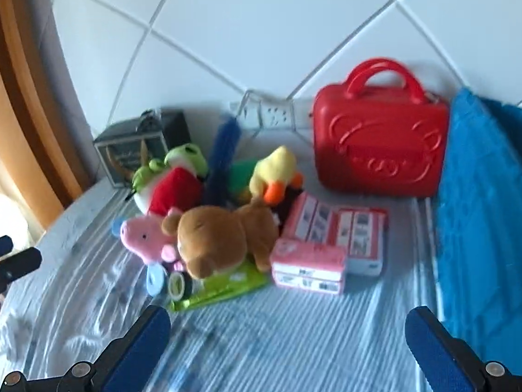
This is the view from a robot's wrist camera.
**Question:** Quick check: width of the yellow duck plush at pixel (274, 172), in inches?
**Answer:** My estimate is 4.1 inches.

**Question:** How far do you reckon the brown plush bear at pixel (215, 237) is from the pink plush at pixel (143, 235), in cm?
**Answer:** Estimated: 16.3 centimeters.

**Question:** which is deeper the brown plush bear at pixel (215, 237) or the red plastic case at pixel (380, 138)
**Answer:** the red plastic case

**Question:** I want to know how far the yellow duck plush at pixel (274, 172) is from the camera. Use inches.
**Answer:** Somewhere near 20.8 inches.

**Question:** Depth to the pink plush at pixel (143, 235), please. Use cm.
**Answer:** 46.9 centimeters, roughly.

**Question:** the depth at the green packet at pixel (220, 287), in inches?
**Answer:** About 18.7 inches.

